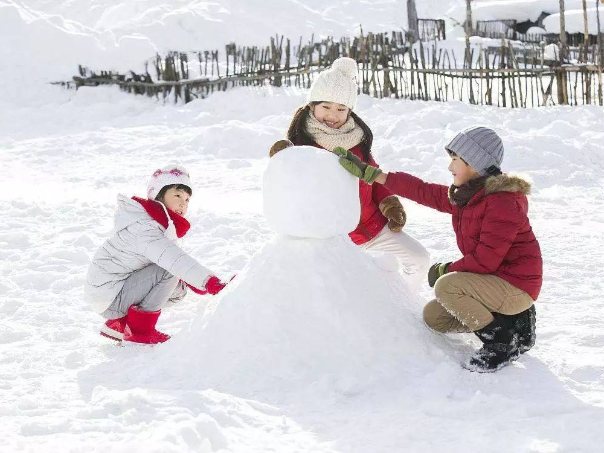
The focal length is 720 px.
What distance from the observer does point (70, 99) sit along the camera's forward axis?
11973mm

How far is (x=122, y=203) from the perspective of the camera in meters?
3.42

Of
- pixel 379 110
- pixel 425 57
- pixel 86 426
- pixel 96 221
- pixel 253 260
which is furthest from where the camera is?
pixel 425 57

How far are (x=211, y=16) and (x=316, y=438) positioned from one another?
18191mm

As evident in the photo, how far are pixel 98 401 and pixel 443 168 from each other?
5.32 metres

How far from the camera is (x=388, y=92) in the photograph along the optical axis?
1109 centimetres

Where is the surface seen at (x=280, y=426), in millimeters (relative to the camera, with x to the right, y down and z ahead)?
(-74, 687, 2477)

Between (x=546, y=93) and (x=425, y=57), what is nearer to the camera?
(x=546, y=93)

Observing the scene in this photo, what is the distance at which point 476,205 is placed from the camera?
2961mm

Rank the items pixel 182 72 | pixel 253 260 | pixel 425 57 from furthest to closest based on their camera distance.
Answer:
pixel 425 57
pixel 182 72
pixel 253 260

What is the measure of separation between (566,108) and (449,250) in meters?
6.15

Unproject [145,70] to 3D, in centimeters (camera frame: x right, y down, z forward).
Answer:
(-265, -265, 1228)

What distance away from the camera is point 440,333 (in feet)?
10.3

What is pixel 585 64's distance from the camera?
1102 cm

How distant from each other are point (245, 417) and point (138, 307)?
1164 millimetres

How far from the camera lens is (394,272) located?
3277 millimetres

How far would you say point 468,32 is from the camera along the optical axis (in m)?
22.2

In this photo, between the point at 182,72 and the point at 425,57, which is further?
the point at 425,57

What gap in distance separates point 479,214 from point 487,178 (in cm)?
15

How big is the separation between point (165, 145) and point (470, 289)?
6.76 meters

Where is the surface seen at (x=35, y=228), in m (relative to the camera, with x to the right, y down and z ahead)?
(-2.03, 0.02, 5.52)

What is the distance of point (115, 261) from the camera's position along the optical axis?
346cm

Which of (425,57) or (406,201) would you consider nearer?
(406,201)
